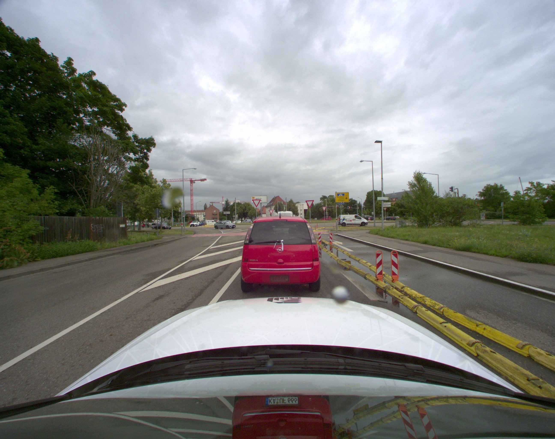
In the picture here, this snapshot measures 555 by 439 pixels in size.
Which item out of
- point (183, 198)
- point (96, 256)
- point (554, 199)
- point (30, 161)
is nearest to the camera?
point (96, 256)

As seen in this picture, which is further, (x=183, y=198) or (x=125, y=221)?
(x=183, y=198)

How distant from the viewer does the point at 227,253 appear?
31.5ft

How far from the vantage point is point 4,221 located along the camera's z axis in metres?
8.44

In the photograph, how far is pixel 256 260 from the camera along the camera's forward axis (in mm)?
4057

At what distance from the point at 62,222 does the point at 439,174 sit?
2151 inches

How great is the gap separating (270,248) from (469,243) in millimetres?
8862

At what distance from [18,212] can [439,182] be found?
55.1 m

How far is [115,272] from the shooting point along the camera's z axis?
679 centimetres

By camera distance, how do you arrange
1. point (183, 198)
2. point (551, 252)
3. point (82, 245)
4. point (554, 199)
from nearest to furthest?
point (551, 252) → point (82, 245) → point (183, 198) → point (554, 199)

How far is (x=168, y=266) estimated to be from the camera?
24.2 feet

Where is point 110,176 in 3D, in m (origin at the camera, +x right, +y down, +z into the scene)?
(-12.64, -3.02, 15.37)

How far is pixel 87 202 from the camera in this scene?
17561 millimetres

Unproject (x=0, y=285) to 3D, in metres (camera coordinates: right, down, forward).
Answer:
(-7.83, 1.85, 5.79)

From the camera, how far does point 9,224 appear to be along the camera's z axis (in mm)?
8255

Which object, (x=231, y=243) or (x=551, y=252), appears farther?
(x=231, y=243)

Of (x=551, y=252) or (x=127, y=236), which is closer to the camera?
(x=551, y=252)

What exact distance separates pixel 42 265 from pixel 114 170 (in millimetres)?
9163

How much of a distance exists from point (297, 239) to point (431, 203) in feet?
73.7

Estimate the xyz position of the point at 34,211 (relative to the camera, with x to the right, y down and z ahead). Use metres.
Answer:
(-12.08, -0.34, 10.18)

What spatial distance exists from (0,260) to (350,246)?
1458 centimetres

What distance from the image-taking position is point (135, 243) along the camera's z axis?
16.0 metres

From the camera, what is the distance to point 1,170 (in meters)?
10.1
